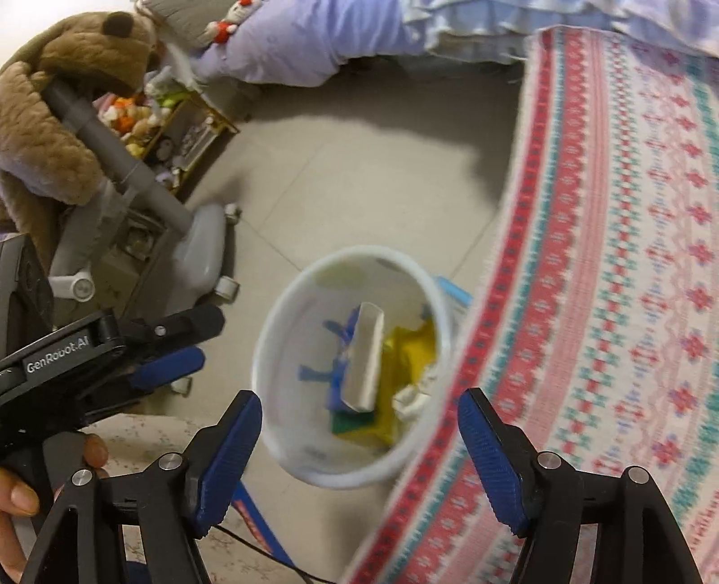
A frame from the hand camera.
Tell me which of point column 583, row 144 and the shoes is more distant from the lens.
I can't find the shoes in this picture.

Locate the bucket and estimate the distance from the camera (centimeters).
column 354, row 251, 27.1 centimetres

